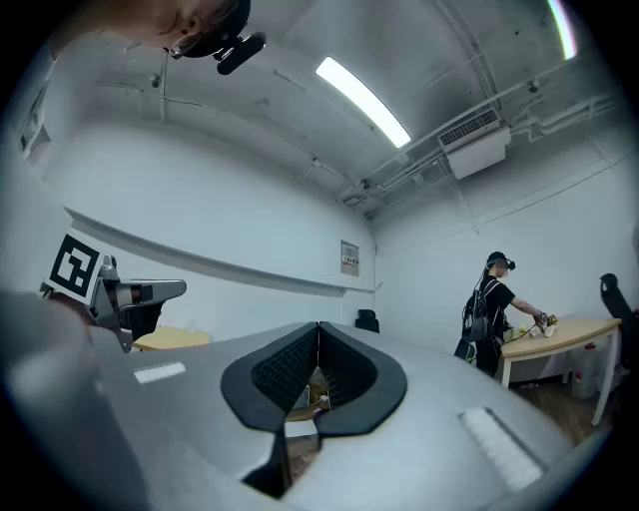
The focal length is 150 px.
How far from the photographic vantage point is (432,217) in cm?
203.6

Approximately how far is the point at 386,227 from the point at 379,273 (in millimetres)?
917

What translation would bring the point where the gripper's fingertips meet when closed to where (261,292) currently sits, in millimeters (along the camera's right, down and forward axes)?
(-651, 442, 1480)

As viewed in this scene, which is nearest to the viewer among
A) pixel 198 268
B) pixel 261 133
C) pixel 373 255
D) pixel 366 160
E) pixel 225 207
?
pixel 198 268

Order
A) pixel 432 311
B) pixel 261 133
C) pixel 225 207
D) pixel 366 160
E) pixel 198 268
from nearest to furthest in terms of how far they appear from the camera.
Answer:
pixel 198 268 → pixel 225 207 → pixel 261 133 → pixel 432 311 → pixel 366 160

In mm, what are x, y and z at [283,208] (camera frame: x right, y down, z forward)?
(-476, -534, 1889)

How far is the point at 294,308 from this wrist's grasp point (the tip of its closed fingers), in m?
1.815

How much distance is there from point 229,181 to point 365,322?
269.7 centimetres

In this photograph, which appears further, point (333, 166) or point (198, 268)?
point (333, 166)

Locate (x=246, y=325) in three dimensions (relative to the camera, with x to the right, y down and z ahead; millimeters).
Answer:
(-773, 811, 1386)

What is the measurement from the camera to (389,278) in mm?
2441

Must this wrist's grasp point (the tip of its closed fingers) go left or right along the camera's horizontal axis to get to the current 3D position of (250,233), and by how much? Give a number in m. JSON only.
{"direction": "left", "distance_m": 0.752}

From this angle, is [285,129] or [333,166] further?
[333,166]

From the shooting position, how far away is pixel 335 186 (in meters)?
2.446

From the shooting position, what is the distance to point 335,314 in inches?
82.62

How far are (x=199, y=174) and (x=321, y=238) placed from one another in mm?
1764

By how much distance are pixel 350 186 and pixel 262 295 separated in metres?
2.066

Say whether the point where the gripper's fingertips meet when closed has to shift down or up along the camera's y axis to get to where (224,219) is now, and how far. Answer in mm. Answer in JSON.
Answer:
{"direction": "up", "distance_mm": 368}

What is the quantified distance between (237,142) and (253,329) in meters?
2.399

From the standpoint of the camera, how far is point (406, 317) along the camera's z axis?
2008mm

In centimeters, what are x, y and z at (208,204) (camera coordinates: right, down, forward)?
(-117.9, -47.5, 134.0)

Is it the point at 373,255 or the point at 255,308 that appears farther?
the point at 373,255

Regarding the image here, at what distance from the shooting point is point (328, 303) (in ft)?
6.832

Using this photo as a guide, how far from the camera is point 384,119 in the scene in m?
1.126

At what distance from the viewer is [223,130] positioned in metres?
1.471

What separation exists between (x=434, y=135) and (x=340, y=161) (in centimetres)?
151.0

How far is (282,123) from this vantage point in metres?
1.625
